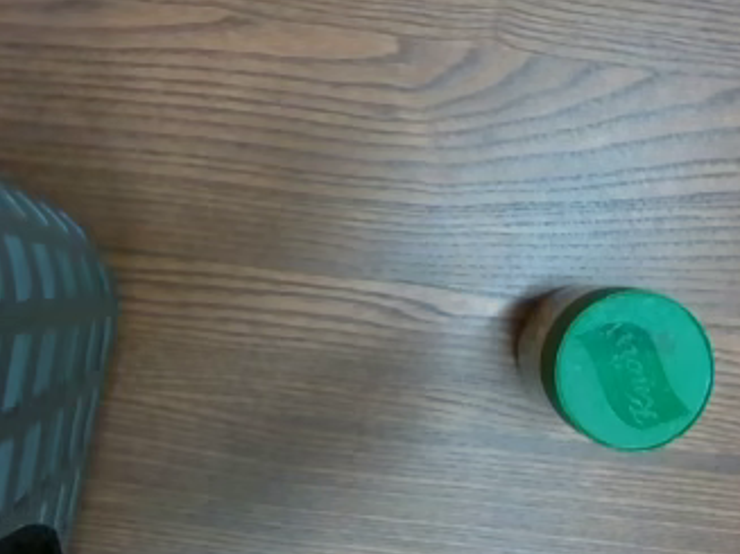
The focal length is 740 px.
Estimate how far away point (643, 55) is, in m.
0.372
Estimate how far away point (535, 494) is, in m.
0.379
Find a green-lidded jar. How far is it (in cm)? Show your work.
Location: (614, 349)
Opposite edges: (616, 288), (616, 448)
Span in pixels = 448 - 288 = 160 px
True span: about 6.4 cm
Depth = focal length * true span / span in pixels = 740 * 6.4 / 160 = 29.6 cm
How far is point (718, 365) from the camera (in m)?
0.381
